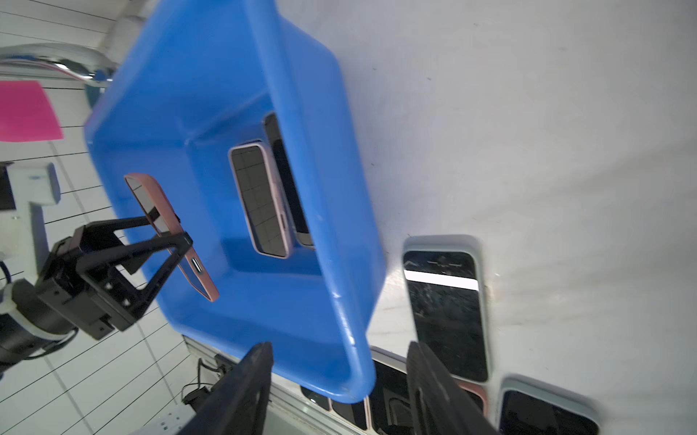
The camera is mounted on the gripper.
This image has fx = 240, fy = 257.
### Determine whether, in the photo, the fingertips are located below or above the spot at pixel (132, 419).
above

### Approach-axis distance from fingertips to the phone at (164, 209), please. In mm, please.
145 mm

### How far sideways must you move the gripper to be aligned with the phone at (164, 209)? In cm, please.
left 16.7 cm

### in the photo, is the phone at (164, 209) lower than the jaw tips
no

